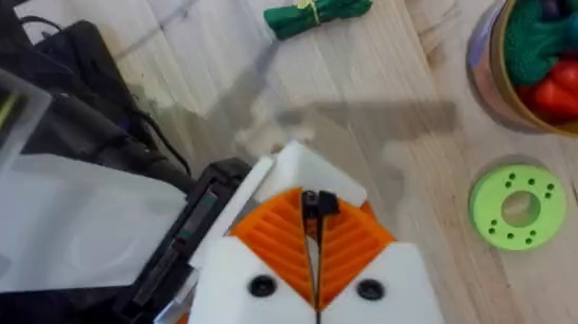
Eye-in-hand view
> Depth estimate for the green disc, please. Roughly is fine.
Estimated at 38 cm.
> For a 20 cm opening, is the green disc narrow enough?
Yep.
